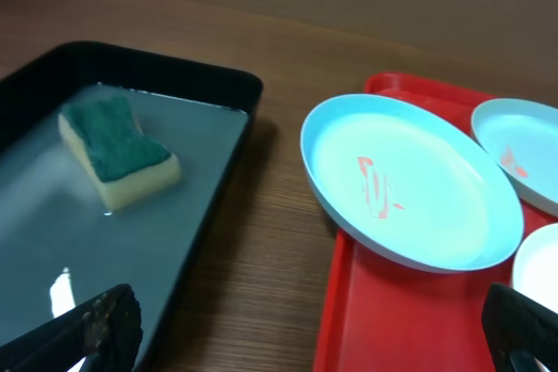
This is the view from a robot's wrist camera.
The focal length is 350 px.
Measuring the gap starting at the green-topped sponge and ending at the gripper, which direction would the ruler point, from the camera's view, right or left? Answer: right
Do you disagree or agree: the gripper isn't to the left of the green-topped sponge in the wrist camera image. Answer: agree
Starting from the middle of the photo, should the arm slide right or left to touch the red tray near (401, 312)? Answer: right
